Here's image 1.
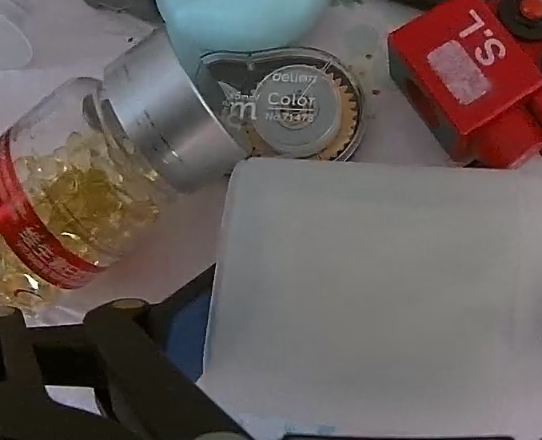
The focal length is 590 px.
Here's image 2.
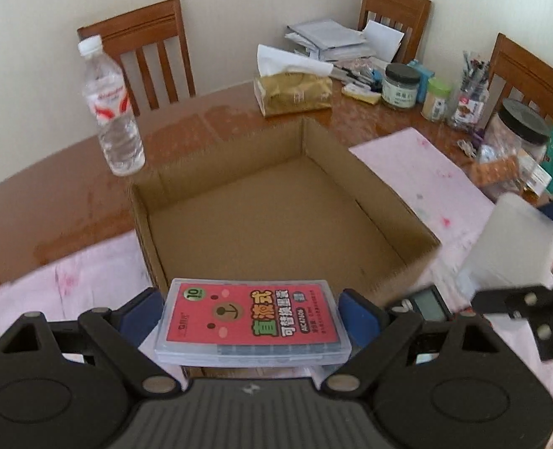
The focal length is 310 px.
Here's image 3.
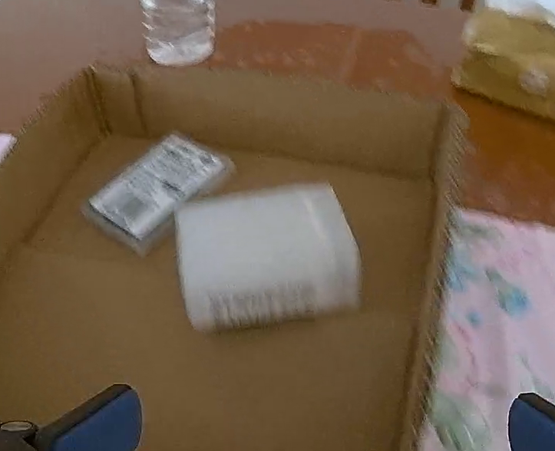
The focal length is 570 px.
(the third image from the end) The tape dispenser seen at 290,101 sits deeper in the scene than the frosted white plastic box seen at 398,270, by 2 inches.
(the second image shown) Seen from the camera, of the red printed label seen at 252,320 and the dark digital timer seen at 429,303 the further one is the dark digital timer.
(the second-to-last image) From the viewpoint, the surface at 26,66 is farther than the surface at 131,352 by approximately 27 inches.
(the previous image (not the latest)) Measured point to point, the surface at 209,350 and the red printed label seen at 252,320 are 1 inch apart.
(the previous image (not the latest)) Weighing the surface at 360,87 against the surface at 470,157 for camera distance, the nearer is the surface at 470,157.
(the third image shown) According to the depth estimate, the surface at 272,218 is 11 inches from the camera.
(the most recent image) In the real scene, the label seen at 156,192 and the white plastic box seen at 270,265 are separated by 4 inches, point to point.
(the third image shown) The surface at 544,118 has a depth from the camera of 17 inches.
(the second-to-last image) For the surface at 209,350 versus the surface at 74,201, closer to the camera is the surface at 209,350.
